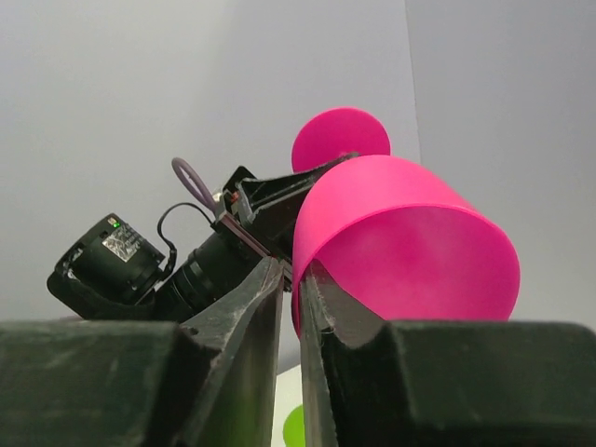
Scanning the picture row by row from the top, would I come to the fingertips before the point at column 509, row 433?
Yes
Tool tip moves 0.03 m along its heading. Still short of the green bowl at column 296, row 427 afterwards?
No
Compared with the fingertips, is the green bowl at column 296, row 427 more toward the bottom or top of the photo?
Bottom
